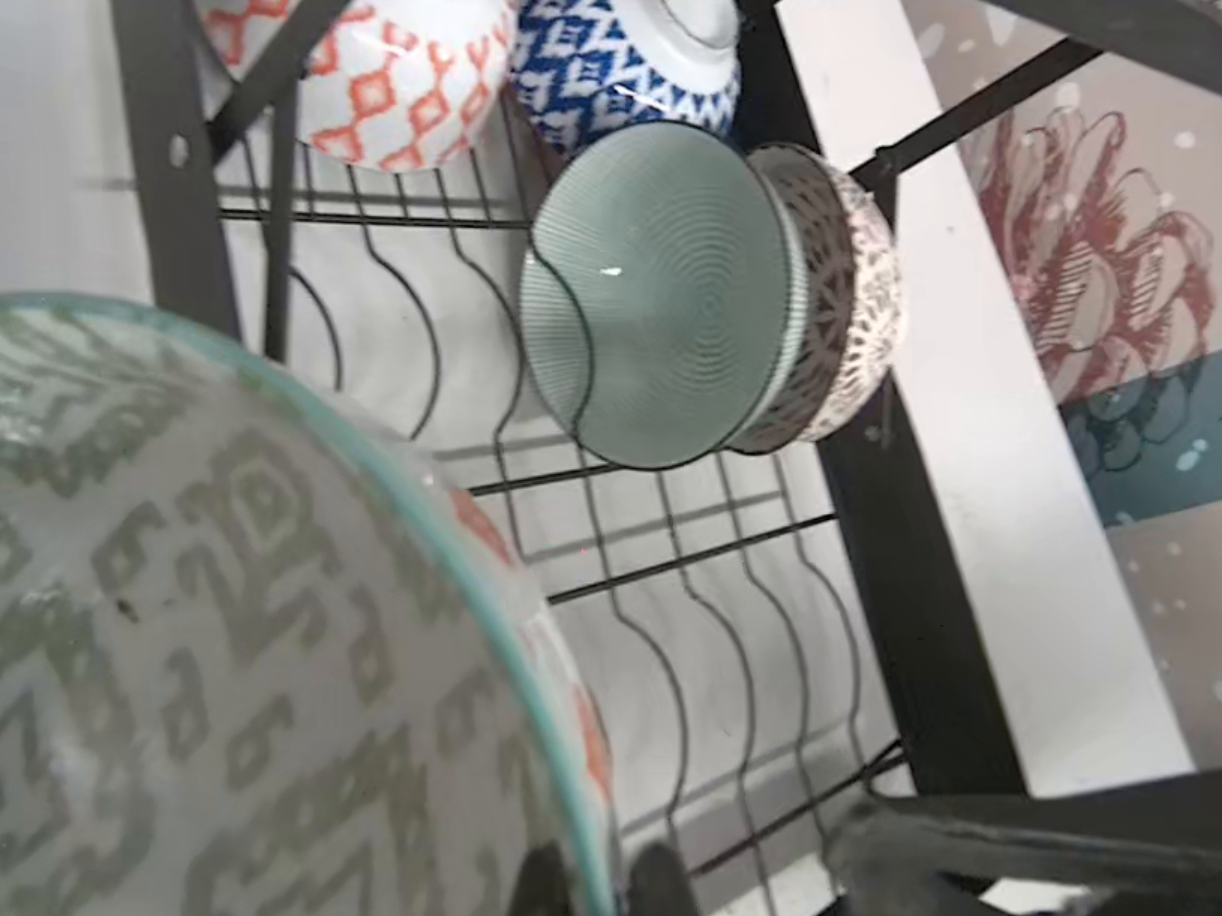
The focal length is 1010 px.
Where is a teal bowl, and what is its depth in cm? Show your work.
Location: (664, 287)
Endpoints: (546, 405), (766, 184)
Apparent size = √((766 - 546)² + (405 - 184)²) = 312 px
Physical size ≈ 11.4 cm
Depth = focal length × physical size / apparent size = 1010 × 11.4 / 312 = 36.9 cm
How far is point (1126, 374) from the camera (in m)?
0.702
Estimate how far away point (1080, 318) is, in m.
0.724
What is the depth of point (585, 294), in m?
0.385
